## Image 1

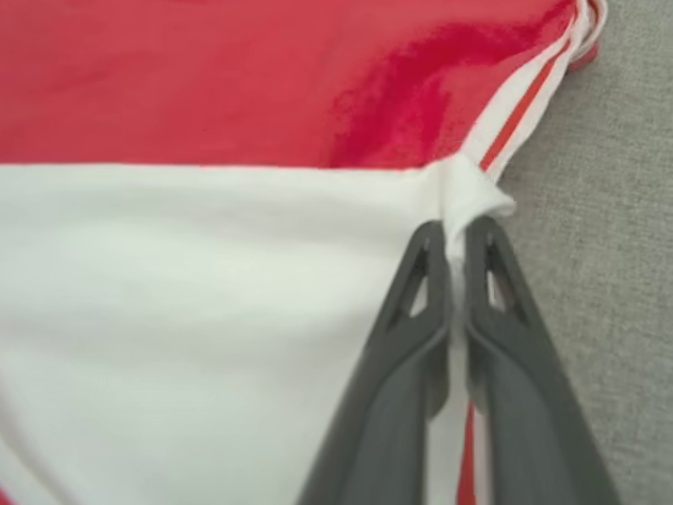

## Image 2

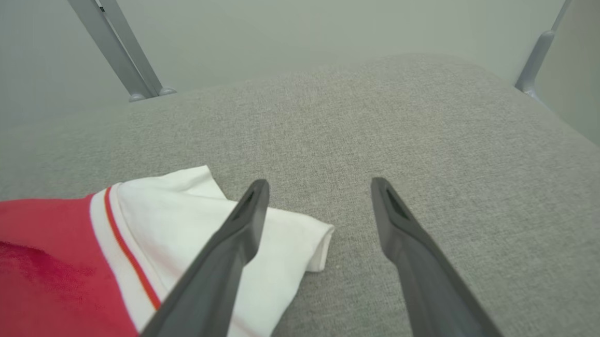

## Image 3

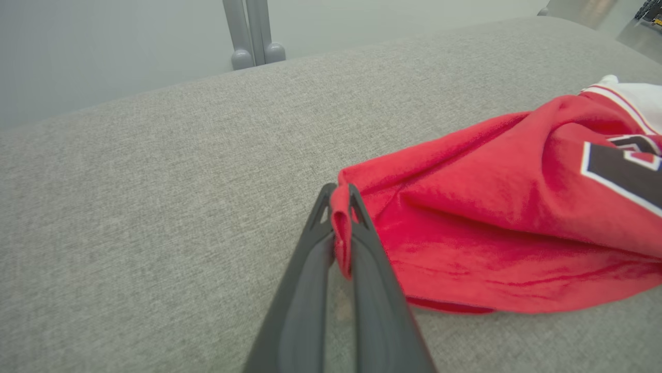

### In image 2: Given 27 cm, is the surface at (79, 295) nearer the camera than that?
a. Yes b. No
a. Yes

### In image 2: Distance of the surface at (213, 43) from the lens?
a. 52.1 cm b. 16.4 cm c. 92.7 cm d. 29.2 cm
a. 52.1 cm

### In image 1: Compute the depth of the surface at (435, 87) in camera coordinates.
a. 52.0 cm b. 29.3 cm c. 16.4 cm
c. 16.4 cm

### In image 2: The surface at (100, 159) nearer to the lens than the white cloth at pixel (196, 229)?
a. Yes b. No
b. No

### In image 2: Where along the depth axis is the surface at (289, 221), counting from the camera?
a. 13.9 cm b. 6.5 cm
a. 13.9 cm

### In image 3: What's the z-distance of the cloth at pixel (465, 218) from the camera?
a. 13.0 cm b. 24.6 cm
a. 13.0 cm

